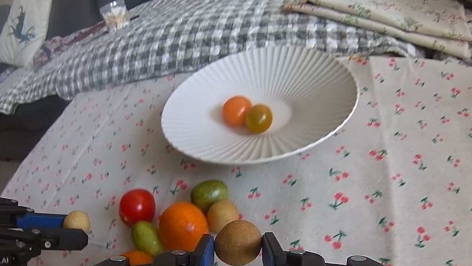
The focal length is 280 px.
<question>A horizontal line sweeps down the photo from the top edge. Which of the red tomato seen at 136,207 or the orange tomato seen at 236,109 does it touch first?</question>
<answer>the orange tomato</answer>
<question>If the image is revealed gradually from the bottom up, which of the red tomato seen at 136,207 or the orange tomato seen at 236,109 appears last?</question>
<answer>the orange tomato</answer>
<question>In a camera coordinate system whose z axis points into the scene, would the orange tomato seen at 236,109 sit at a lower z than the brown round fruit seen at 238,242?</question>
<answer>no</answer>
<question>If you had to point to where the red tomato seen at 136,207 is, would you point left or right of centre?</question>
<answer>left</answer>
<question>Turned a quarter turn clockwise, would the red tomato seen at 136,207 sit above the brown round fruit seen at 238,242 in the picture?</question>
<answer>yes</answer>
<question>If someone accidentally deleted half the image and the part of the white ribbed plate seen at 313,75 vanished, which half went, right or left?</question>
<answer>right</answer>
